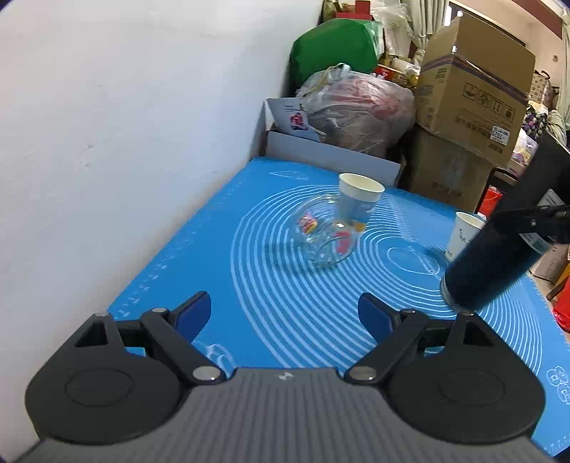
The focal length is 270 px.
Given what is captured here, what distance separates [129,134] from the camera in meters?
0.215

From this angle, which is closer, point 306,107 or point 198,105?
point 198,105

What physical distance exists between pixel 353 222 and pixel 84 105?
0.358 metres

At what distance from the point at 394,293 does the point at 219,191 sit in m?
0.334

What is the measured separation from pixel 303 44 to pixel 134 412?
0.927 metres

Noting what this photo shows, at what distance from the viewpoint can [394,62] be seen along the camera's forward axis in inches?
42.97

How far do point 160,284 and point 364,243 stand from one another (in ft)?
0.939

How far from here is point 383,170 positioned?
63.9 cm

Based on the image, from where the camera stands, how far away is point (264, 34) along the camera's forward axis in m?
0.458

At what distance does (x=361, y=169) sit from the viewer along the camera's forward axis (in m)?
0.651

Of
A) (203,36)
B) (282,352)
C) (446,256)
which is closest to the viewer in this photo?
(282,352)

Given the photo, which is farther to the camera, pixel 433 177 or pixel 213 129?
pixel 433 177

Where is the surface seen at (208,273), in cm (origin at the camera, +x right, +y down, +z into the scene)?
(-8.4, 4.4, 28.3)

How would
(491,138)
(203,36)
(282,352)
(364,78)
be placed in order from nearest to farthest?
1. (282,352)
2. (203,36)
3. (491,138)
4. (364,78)

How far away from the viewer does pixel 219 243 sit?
33.2 centimetres

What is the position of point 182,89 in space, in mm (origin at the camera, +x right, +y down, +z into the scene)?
(-126, -177, 275)

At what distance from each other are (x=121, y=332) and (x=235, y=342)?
0.147 m

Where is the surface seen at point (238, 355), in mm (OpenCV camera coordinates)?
(-38, 102, 203)

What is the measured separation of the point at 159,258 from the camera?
28.8 centimetres

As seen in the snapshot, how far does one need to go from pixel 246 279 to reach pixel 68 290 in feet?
0.612

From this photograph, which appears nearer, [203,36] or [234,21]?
[203,36]

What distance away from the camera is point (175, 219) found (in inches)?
13.86

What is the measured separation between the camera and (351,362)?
0.214 m
